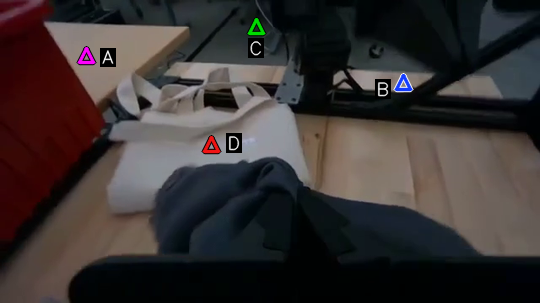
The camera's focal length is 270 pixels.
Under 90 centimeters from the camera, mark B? yep
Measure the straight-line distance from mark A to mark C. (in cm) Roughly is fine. ~289 centimeters
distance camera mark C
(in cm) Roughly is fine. ~333 centimeters
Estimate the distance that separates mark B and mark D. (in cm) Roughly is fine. ~44 centimeters
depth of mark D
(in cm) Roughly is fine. ~46 centimeters
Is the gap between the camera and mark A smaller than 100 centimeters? yep
